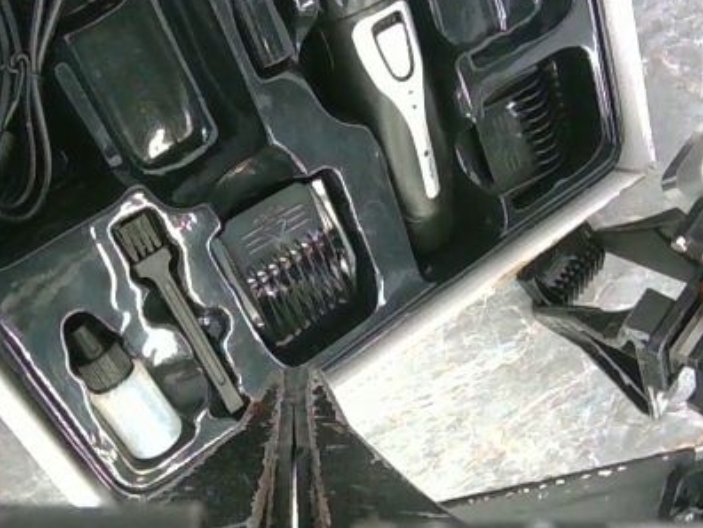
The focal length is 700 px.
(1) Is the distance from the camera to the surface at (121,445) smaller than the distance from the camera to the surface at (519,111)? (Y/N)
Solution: Y.
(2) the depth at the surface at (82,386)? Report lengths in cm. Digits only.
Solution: 21.4
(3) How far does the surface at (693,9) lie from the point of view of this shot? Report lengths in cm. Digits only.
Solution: 39.7
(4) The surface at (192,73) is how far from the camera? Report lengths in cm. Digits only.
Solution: 24.2
